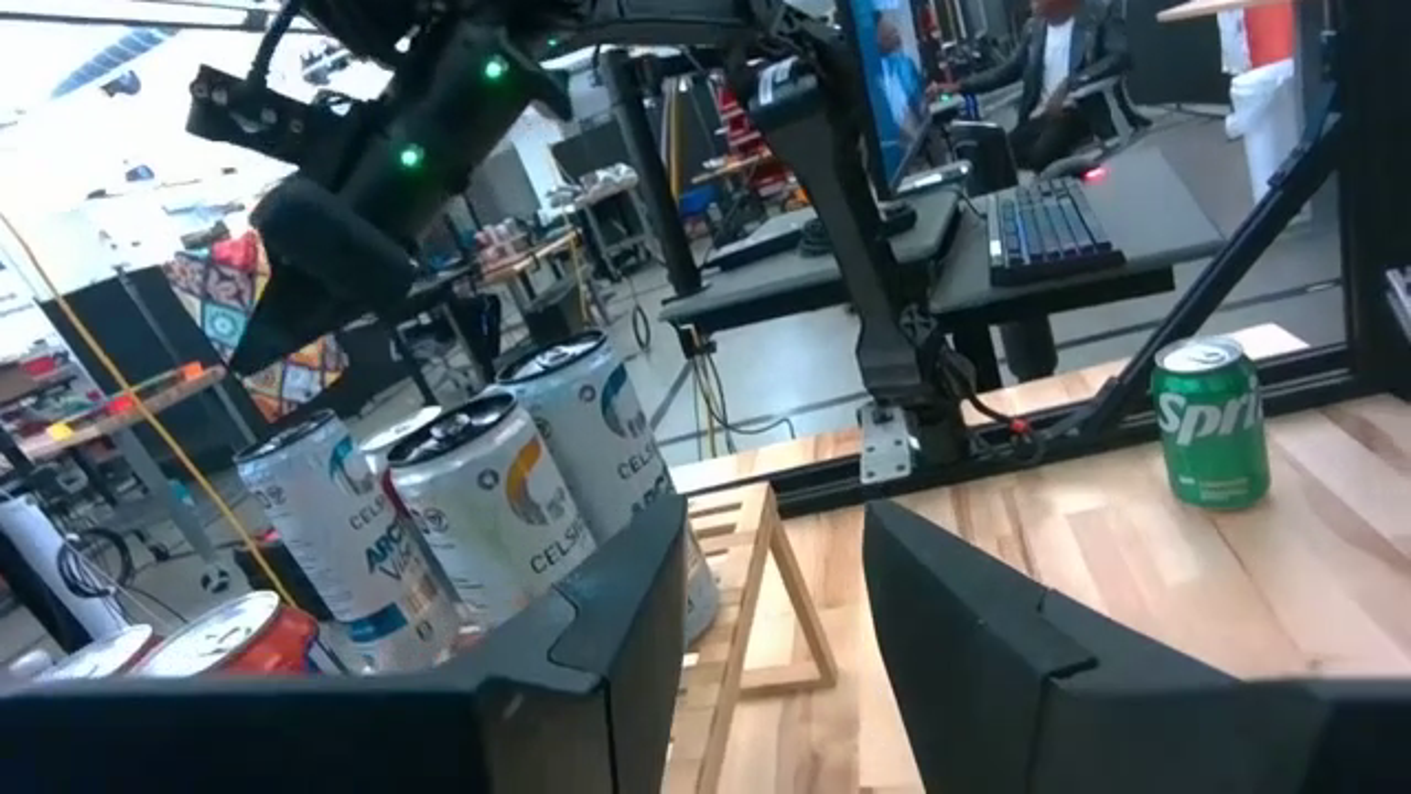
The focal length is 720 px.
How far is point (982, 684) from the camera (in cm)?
6.9
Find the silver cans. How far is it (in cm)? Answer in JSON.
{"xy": [475, 519], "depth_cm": 26.0}
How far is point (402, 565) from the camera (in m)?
0.407
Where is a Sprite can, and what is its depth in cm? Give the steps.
Position in the image: (1209, 424)
Opposite edges: (1196, 335), (1225, 509)
Apparent size = sqrt((1225 - 1196)**2 + (509 - 335)**2) = 176 px
Real size ~ 13.4 cm
Depth = focal length * real size / apparent size = 720 * 13.4 / 176 = 54.8 cm
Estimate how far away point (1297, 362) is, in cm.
64.1
